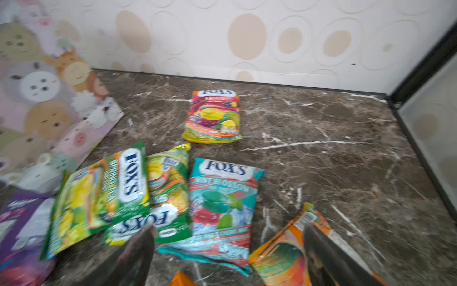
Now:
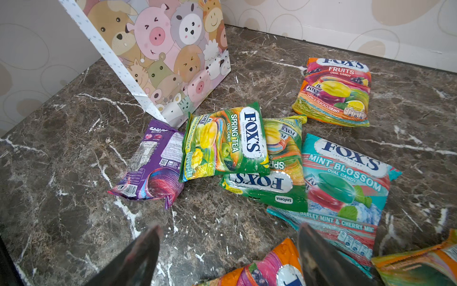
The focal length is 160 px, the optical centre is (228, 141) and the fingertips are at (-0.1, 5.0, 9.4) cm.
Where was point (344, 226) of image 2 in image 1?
[223, 236]
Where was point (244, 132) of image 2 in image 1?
[123, 176]
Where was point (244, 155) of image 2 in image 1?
[121, 201]
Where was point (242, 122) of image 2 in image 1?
[122, 166]
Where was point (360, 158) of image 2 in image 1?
[233, 168]
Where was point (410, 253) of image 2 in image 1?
[273, 237]
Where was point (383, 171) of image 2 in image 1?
[249, 173]
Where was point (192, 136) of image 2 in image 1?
[64, 197]
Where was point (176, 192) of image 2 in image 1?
[38, 277]
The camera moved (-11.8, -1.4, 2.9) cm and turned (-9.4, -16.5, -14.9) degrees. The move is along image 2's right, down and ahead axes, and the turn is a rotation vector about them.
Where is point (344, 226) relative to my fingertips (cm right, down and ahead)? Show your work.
In image 1: (223, 236)
Lens distortion: small
With the camera's turn undone = (223, 236) rotated by (9.4, 16.5, 14.9) degrees = (248, 206)
Disparity in x = 248 - 344 = -96 px
Pixels from centre = 248 - 228 = 20 px
Depth = (focal length * move right - pixels from centre * move ahead) / disparity = (160 * (-11.8) - 20 * 2.9) / (-96) = (-1888 - 58) / (-96) = -1946 / (-96) = 20.3 cm
Right of the camera ≈ 14.7 cm
Down from the camera ≈ 10.1 cm
From the fingertips = (right, down, depth) - fingertips = (14.7, 10.1, 20.3) - (-0.1, 5.0, 9.4) = (14.8, 5.1, 10.9) cm
Between the fingers? no
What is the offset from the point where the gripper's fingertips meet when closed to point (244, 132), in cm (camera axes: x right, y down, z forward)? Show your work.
In image 1: (123, 176)
Lens distortion: small
With the camera's turn undone = (123, 176) rotated by (9.4, 16.5, 14.9) degrees = (179, 128)
Disparity in x = 179 - 244 = -65 px
Pixels from centre = 179 - 228 = -49 px
Depth = (focal length * move right - pixels from centre * move ahead) / disparity = (160 * (-11.8) - (-49) * 2.9) / (-65) = (-1888 - (-142.1)) / (-65) = -1745.9 / (-65) = 26.9 cm
Right of the camera = (x - centre x) * depth / focal length = (244 - 228) * 26.9 / 160 = 2.7 cm
Down from the camera = (y - centre y) * depth / focal length = (132 - 141) * 26.9 / 160 = -1.5 cm
From the fingertips = (right, down, depth) - fingertips = (2.7, -1.5, 26.9) - (-0.1, 5.0, 9.4) = (2.8, -6.5, 17.5) cm
Between the fingers? no
